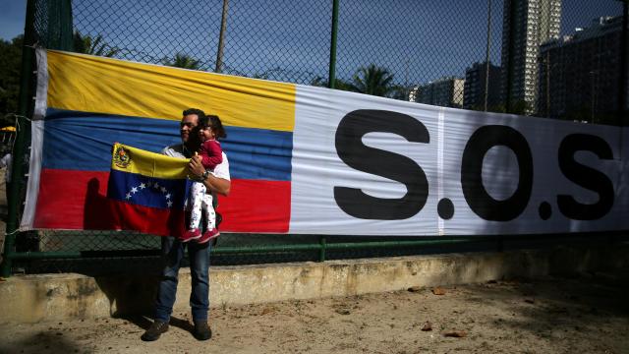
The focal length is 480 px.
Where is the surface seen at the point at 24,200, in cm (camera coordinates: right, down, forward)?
(-232, 18, 384)

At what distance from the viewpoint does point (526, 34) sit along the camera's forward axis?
263 inches

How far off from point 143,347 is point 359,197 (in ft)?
8.44

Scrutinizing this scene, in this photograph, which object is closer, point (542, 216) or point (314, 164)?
point (314, 164)

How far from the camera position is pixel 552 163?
6.37m

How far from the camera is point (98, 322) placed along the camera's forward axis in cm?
381

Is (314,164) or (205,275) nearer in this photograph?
(205,275)

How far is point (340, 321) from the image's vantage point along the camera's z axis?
13.7ft

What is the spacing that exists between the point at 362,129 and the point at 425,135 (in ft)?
2.80

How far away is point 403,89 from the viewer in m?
5.54

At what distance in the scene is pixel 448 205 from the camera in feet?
18.5

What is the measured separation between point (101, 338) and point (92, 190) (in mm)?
1182

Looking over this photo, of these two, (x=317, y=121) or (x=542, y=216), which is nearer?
(x=317, y=121)

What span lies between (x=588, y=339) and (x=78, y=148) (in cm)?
446

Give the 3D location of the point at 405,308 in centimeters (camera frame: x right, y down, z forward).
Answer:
(87, 126, 461)

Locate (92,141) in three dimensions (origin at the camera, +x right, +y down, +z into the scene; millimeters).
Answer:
(-1811, -293, 3932)

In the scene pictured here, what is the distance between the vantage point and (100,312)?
12.7 feet

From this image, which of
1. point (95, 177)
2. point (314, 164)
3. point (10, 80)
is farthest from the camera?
point (10, 80)

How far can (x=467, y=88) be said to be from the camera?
5.97m

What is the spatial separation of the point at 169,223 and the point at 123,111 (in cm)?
109

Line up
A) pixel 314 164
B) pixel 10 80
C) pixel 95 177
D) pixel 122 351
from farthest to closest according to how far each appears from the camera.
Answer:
pixel 10 80 > pixel 314 164 > pixel 95 177 > pixel 122 351

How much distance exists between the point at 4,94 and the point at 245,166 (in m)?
47.1

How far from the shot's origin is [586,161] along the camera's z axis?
6.65 meters
